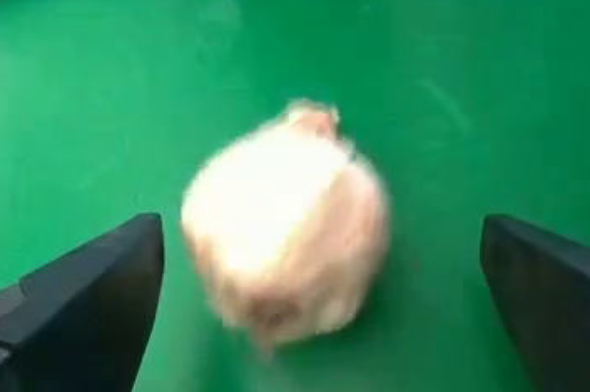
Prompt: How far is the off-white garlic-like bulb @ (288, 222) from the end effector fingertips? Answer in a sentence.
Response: Right now, the off-white garlic-like bulb @ (288, 222) is 0.016 meters from the gripper tips.

